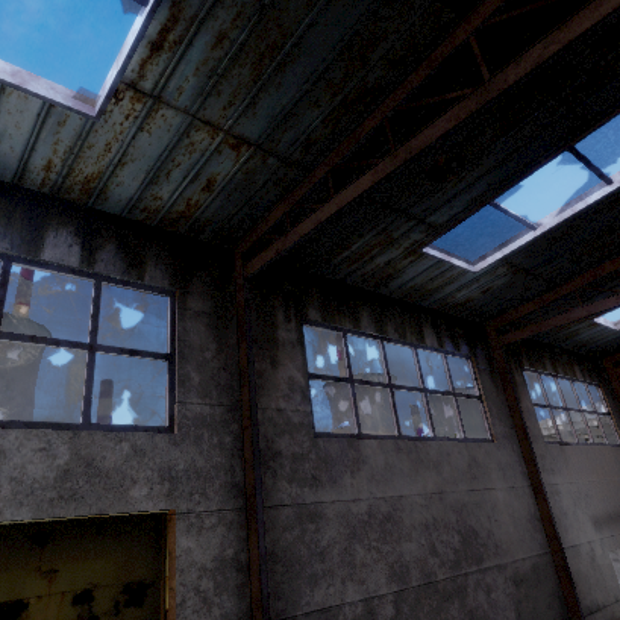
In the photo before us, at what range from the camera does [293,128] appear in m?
6.15

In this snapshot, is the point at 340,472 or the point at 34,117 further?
the point at 340,472

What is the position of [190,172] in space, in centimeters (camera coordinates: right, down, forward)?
(-165, -191, 649)

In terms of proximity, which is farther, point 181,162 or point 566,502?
point 566,502

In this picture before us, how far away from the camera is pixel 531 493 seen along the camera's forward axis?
11.7 m

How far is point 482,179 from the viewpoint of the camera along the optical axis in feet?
25.7

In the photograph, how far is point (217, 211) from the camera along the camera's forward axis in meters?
7.30

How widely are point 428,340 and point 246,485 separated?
593cm

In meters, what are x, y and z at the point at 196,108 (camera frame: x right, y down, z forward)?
(-1.37, -2.42, 5.61)

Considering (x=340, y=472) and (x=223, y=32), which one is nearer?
(x=223, y=32)

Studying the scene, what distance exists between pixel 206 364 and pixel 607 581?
1167 cm

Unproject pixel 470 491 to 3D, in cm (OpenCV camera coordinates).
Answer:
(321, 362, 1014)

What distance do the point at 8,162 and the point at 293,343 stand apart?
16.2 feet

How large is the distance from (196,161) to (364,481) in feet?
18.9

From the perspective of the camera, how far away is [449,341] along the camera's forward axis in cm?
1179

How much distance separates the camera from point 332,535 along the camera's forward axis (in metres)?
7.48

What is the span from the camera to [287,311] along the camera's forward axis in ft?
28.1

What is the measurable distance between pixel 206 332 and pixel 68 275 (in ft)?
6.81

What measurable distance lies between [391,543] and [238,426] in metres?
3.37

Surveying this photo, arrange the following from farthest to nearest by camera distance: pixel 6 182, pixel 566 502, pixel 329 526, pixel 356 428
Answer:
pixel 566 502
pixel 356 428
pixel 329 526
pixel 6 182

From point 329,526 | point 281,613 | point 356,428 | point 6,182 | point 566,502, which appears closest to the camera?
point 6,182

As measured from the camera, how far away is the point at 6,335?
18.0ft

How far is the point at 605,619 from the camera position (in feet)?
38.4
